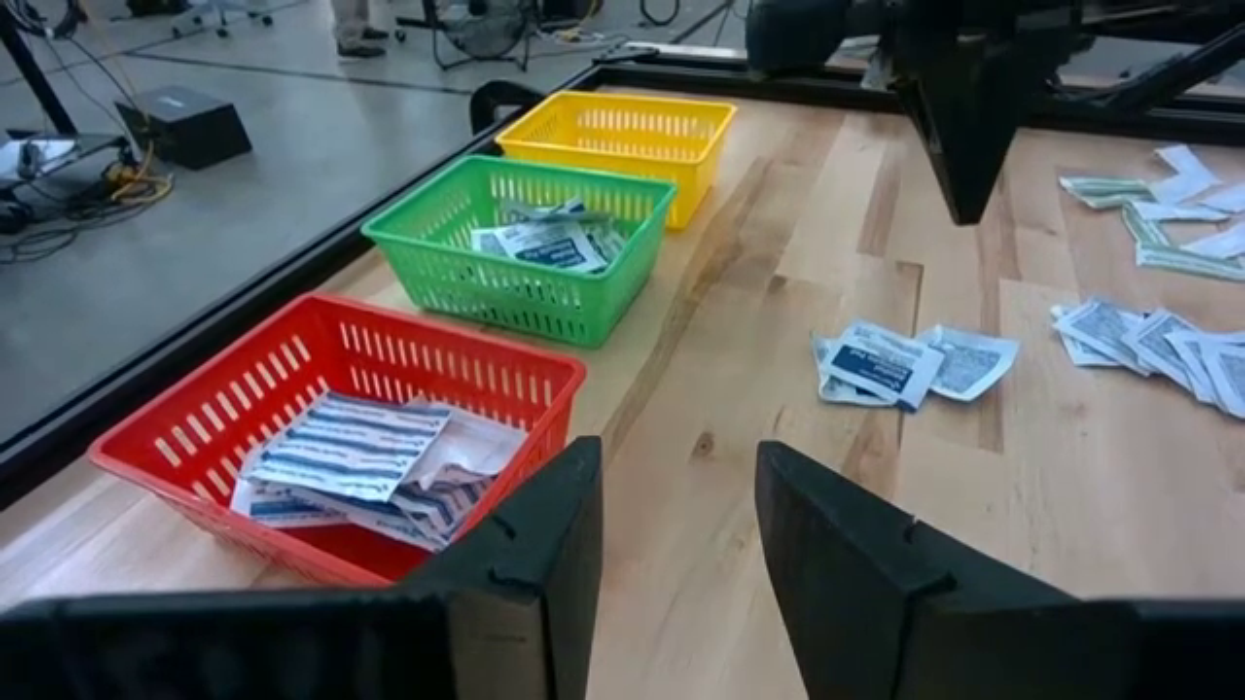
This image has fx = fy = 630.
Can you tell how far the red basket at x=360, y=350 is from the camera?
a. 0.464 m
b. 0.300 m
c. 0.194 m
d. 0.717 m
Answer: b
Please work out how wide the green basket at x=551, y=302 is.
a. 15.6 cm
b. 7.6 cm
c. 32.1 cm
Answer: a
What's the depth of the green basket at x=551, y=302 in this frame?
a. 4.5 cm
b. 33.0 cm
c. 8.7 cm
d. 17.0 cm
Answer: b
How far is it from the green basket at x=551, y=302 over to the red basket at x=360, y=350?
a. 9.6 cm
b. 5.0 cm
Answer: a
